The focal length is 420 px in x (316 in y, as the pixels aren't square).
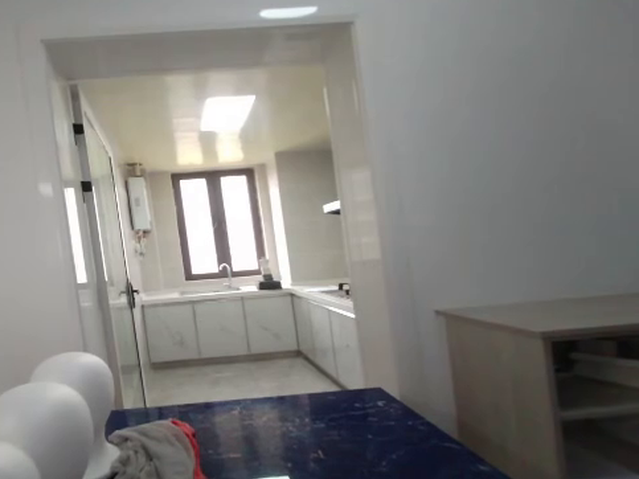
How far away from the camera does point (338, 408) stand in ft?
3.454

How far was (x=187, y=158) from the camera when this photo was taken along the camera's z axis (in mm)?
4220

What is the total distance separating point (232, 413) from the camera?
1000 millimetres

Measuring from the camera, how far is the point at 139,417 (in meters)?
1.042

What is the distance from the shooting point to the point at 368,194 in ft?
4.124

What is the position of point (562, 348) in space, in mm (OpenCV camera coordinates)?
(670, 425, 1451)

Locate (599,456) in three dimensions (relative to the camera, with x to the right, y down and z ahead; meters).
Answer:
(0.692, 0.750, 1.297)

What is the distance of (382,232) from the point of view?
1249 mm

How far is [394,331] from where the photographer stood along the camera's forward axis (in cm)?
132.1

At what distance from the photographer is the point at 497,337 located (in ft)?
3.677

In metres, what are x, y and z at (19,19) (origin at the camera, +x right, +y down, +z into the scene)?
(-0.710, -0.714, 0.884)

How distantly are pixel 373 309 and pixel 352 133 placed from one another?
2.283 ft

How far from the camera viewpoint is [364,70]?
3.915 ft
